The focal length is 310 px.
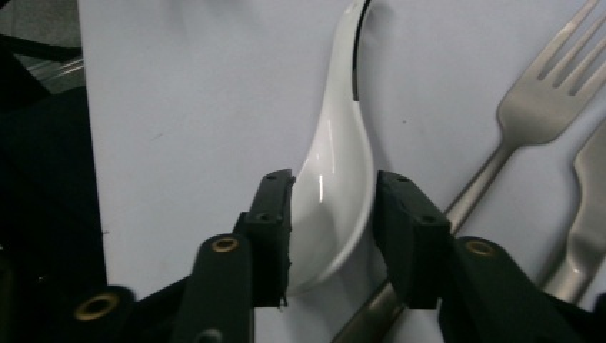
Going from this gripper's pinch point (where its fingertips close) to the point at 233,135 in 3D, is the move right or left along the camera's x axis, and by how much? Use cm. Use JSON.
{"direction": "left", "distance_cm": 3.8}

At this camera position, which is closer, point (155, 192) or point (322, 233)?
point (322, 233)

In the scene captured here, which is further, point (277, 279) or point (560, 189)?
point (560, 189)

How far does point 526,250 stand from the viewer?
9.9 centimetres

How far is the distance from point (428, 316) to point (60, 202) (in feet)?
0.879

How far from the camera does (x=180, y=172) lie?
0.131 meters

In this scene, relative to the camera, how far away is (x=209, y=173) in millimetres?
129

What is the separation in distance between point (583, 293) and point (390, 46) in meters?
0.111

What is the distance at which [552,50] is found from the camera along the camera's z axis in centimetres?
12.3

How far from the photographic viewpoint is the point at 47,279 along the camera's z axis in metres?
0.215

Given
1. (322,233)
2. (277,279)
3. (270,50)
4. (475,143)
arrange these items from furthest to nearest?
(270,50) > (475,143) > (322,233) > (277,279)

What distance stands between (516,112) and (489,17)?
4.9 centimetres

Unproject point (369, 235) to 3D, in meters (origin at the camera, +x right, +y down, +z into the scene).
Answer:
(0.021, 0.019, 0.095)

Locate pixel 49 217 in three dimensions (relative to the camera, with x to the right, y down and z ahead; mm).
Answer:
(-191, 34, 233)

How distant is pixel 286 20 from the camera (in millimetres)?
153

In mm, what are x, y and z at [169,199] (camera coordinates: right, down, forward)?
(-55, 11, 128)

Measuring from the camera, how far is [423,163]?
11.6cm

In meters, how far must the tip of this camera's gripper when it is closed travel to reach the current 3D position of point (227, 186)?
0.041

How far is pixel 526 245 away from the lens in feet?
0.328

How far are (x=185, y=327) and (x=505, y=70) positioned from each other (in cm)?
14.2

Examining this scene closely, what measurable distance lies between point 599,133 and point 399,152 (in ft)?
0.219

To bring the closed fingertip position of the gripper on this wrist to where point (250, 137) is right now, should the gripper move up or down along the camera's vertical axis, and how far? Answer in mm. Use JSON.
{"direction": "up", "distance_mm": 23}

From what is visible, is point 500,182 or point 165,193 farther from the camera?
point 165,193

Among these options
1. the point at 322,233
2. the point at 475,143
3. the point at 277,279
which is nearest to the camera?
the point at 277,279

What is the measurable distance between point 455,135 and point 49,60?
1465mm

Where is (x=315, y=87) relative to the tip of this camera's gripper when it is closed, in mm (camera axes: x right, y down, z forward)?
(-3, -45, 23)

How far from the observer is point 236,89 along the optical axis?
14.2cm
